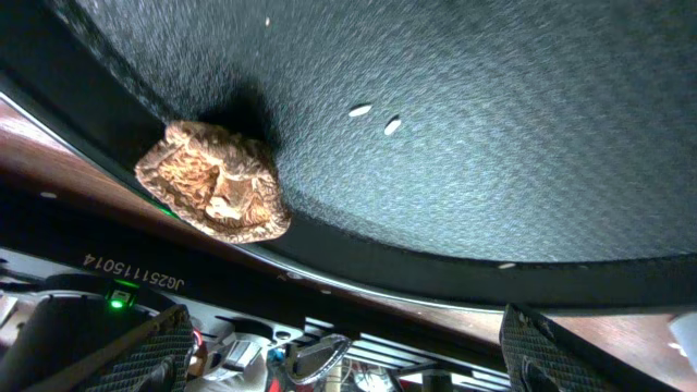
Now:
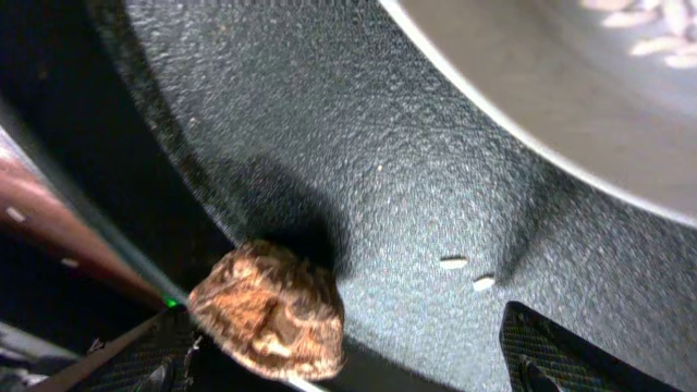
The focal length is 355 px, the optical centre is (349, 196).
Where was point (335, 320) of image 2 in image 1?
[267, 175]
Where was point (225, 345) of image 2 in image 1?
[181, 214]
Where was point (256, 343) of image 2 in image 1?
[209, 211]
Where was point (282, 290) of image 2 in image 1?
[209, 147]
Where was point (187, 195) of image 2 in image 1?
[120, 88]
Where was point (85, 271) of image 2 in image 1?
[60, 200]
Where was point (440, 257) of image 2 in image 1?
[349, 106]
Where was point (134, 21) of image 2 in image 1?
out of view
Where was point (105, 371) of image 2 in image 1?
on the gripper
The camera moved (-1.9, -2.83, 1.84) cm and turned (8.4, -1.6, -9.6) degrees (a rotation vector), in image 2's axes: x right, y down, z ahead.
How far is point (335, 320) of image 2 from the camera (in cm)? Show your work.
Match in image 1: (267, 175)
Lens distortion: small
With the camera's turn undone = (267, 175) rotated by (-8.4, 1.6, 9.6) degrees = (278, 214)
Parallax in y = 214 − 320 = -106 px
Pixels from centre = 214 − 196 = 18 px
Depth = (focal length × move down − pixels from centre × move ahead) / parallax = (355 × (-2.83) − 18 × 1.84) / (-106) = (-1004.65 − 33.12) / (-106) = -1037.77 / (-106) = 9.8 cm
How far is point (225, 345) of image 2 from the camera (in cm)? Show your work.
Match in image 1: (181, 214)
Lens distortion: small
With the camera's turn undone = (181, 214) rotated by (-8.4, 1.6, 9.6) degrees = (186, 238)
Parallax in y = 238 − 345 = -107 px
Pixels from centre = 238 − 196 = 42 px
Depth = (focal length × move down − pixels from centre × move ahead) / parallax = (355 × (-2.83) − 42 × 1.84) / (-107) = (-1004.65 − 77.28) / (-107) = -1081.93 / (-107) = 10.1 cm
